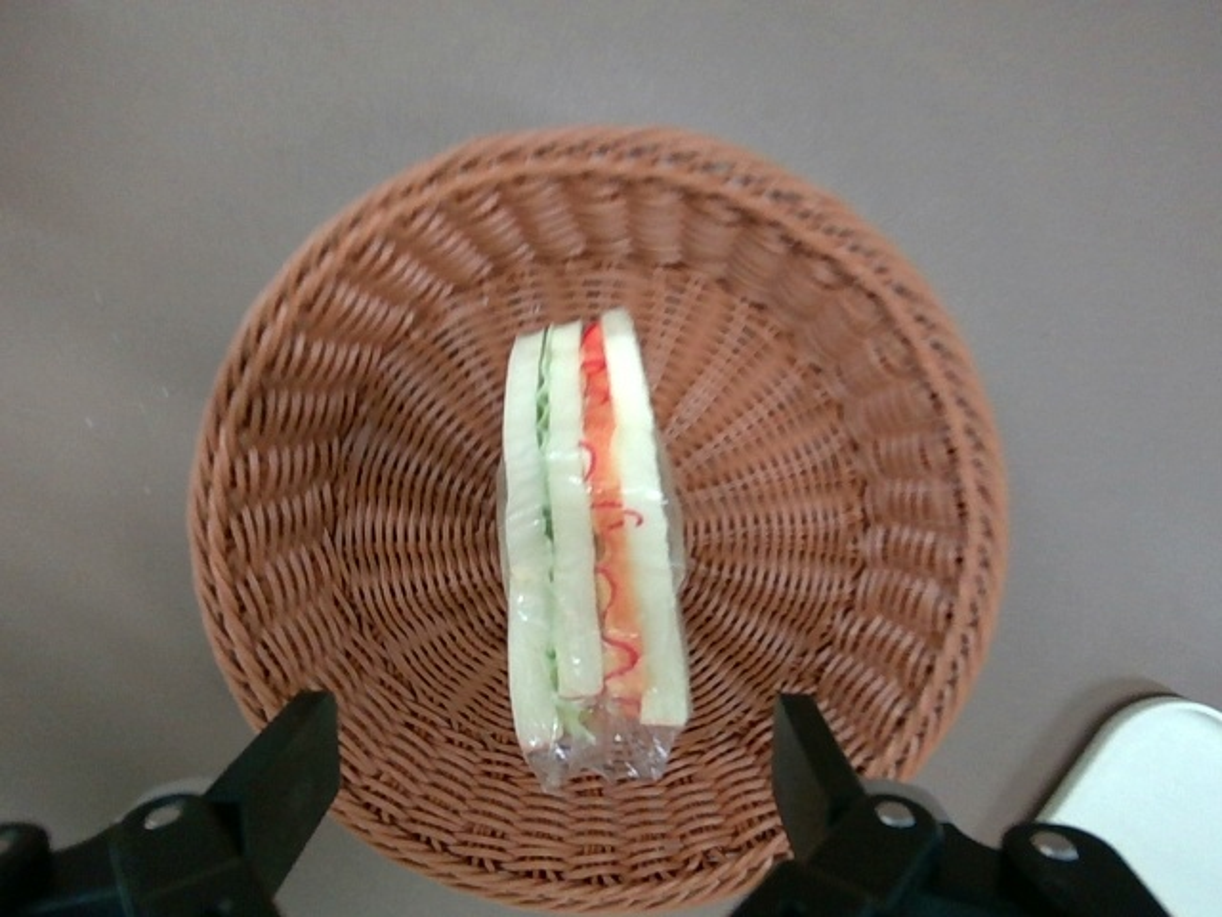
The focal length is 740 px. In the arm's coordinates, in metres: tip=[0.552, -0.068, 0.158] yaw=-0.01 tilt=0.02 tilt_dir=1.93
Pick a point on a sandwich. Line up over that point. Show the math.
Sandwich: at (587, 547)
Where the gripper would land: (571, 644)
Error right in the image ≈ 0.004 m
Error up in the image ≈ 0.022 m
Image right, in the arm's axes = (cos(yaw), sin(yaw)) = (cos(-0.01), sin(-0.01)) = (1.000, -0.010)
Image up, in the arm's axes = (-sin(yaw), cos(yaw)) = (0.010, 1.000)
Move = error right * image right + error up * image up = 0.004 * (1.000, -0.010) + 0.022 * (0.010, 1.000) = (0.004, 0.022) m
New position = tip + move = (0.552, -0.068) + (0.004, 0.022) = (0.556, -0.046) m
Distance to move = sqrt(0.004^2 + 0.022^2) = 0.022 m
Lined up before moving (within 0.02 m)? 0.022 >= 0.02, so no
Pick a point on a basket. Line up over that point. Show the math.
Basket: at (344, 514)
Where the gripper would land: (571, 644)
Error right in the image ≈ -0.101 m
Error up in the image ≈ 0.013 m
Image right, in the arm's axes = (cos(yaw), sin(yaw)) = (cos(-0.01), sin(-0.01)) = (1.000, -0.010)
Image up, in the arm's axes = (-sin(yaw), cos(yaw)) = (0.010, 1.000)
Move = error right * image right + error up * image up = -0.101 * (1.000, -0.010) + 0.013 * (0.010, 1.000) = (-0.101, 0.014) m
New position = tip + move = (0.552, -0.068) + (-0.101, 0.014) = (0.451, -0.054) m
Distance to move = sqrt((-0.101)^2 + 0.014^2) = 0.102 m
Lined up before moving (within 0.02 m)? 0.102 >= 0.02, so no
